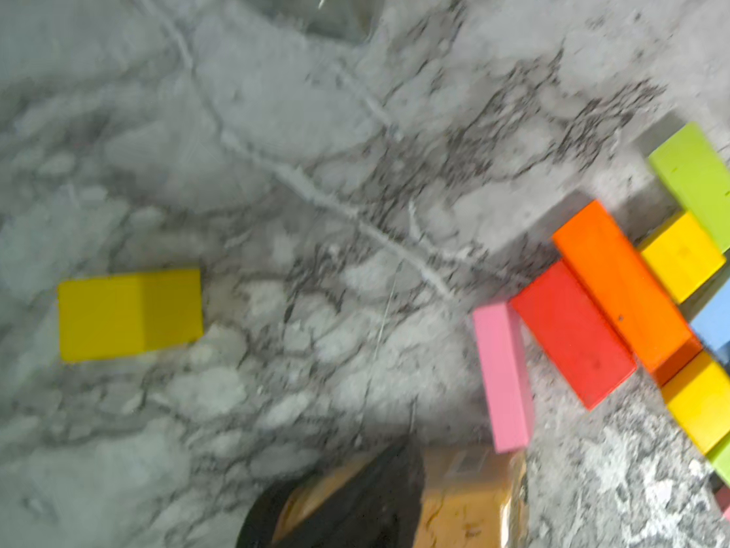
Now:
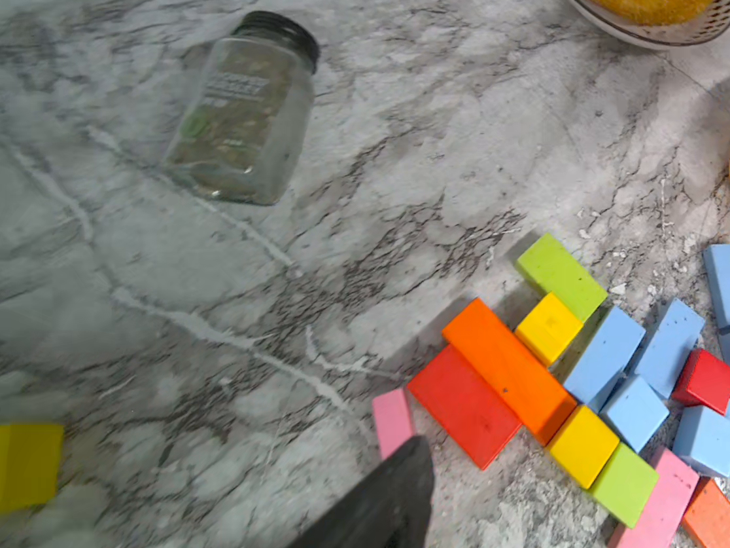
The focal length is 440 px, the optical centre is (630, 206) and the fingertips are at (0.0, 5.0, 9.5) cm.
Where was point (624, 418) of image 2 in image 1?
out of view
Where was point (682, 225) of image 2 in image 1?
out of view
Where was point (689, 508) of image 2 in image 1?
out of view
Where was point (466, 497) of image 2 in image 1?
[570, 414]
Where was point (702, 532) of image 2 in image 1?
out of view
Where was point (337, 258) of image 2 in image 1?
[439, 122]
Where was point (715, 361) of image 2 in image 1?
out of view
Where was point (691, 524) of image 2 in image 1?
out of view
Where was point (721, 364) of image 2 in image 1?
out of view
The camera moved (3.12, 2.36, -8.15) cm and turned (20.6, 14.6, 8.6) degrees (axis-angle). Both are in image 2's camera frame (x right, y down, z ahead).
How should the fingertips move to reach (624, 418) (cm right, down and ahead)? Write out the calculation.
In image 1: out of view, so can't triangulate
Depth by eye ≈ 25.4 cm
Right of the camera ≈ -0.3 cm
Down from the camera ≈ 11.5 cm
From the fingertips = (right, down, depth) − fingertips = (-0.3, 11.5, 25.4) − (0.0, 5.0, 9.5) = (-0.3, 6.5, 15.9) cm
Between the fingers? no
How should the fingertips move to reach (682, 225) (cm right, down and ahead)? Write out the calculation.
In image 1: out of view, so can't triangulate
Depth by eye ≈ 35.3 cm
Right of the camera = (x − centre x) × depth / focal length = (682 − 630) × 35.3 / 440 = 4.2 cm
Down from the camera = (y − centre y) × depth / focal length = (225 − 206) × 35.3 / 440 = 1.5 cm
From the fingertips = (right, down, depth) − fingertips = (4.2, 1.5, 35.3) − (0.0, 5.0, 9.5) = (4.2, -3.5, 25.8) cm
Between the fingers? no
